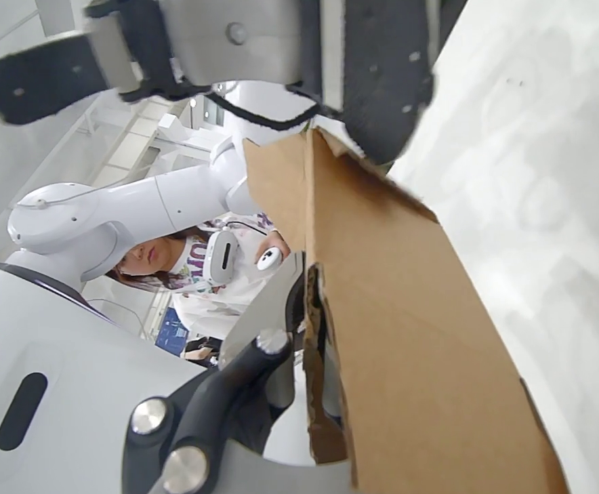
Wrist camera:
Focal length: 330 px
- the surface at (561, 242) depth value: 213 mm
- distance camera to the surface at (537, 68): 257 mm
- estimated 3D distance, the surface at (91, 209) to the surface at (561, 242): 521 mm
